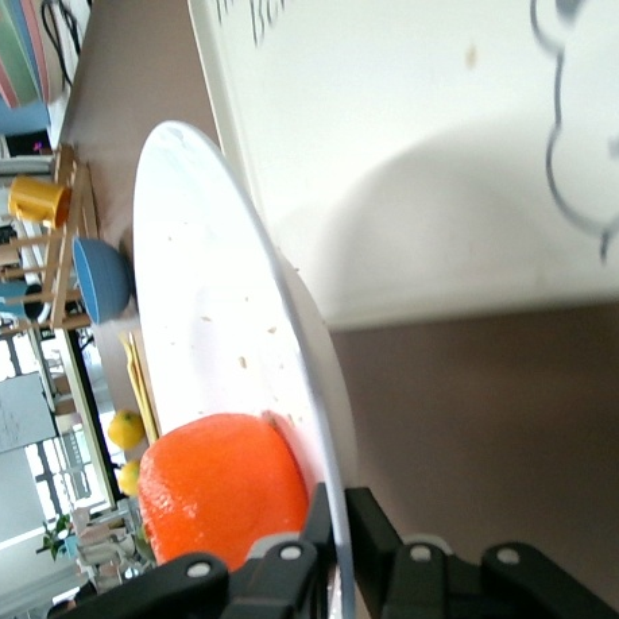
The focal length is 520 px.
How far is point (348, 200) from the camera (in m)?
0.28
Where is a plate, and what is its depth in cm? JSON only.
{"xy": [238, 340], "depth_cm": 22.8}
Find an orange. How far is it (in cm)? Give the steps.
Position in the image: (219, 484)
Edges: (145, 521), (296, 464)
Apparent size = √((296 - 145)² + (521 - 464)²) = 161 px
Actual size ≈ 5.5 cm
Depth = focal length · actual size / apparent size = 520 · 5.5 / 161 = 17.8 cm
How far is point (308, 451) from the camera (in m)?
0.19
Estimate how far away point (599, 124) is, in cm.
16.2
